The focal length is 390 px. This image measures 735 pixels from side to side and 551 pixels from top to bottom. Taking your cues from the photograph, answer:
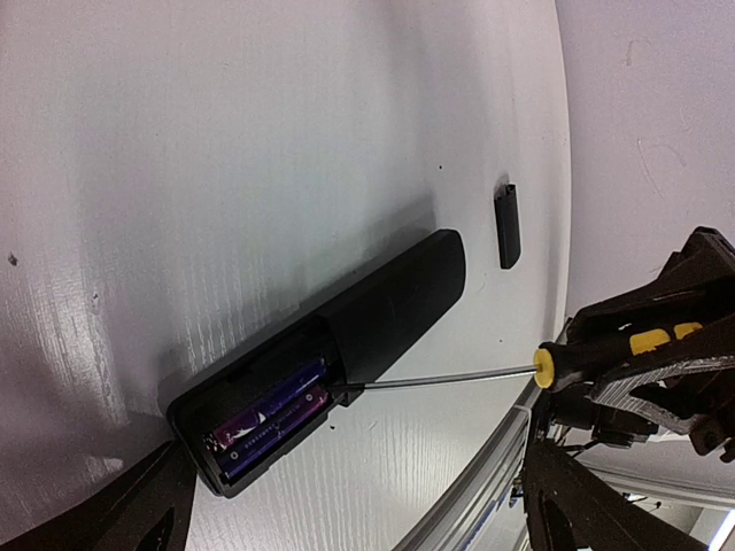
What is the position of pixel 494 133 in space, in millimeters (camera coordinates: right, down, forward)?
(96, -94, 251)

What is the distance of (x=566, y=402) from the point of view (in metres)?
0.434

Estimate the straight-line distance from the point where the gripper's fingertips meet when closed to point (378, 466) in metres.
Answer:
0.095

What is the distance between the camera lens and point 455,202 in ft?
0.686

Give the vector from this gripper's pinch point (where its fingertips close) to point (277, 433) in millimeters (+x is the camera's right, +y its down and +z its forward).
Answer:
(-23, -4, 15)

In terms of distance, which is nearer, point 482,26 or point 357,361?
point 357,361

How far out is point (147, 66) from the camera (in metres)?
0.078

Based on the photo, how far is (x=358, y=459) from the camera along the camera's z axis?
16.3 cm

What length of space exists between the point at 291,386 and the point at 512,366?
0.286 m

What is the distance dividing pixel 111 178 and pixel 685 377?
0.210 metres

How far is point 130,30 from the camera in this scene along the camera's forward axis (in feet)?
0.238

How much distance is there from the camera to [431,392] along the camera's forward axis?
8.25 inches

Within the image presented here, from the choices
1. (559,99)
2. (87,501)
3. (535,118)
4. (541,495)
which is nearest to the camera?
(87,501)

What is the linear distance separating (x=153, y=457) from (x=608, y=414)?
0.488 m

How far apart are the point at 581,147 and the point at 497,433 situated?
1.491ft

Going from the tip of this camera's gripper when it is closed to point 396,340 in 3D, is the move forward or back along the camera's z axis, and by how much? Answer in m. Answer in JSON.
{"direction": "forward", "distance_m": 0.056}

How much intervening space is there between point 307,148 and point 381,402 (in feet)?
0.375

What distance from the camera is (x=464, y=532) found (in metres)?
0.272

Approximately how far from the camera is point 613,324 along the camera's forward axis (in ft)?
0.410

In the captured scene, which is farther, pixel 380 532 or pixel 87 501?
pixel 380 532

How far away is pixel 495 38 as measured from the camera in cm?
25.1

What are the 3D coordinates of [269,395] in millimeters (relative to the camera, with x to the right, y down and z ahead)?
(-25, 36, 106)

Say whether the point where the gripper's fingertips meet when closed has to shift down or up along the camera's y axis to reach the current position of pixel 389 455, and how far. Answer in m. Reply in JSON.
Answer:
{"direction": "down", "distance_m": 0.042}

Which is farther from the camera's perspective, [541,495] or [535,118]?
[535,118]

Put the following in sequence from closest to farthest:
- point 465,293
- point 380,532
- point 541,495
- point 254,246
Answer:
point 541,495
point 254,246
point 380,532
point 465,293

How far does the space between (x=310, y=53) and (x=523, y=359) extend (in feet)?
1.155

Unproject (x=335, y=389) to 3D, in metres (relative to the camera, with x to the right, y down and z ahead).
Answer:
(-0.007, 0.040, 0.125)
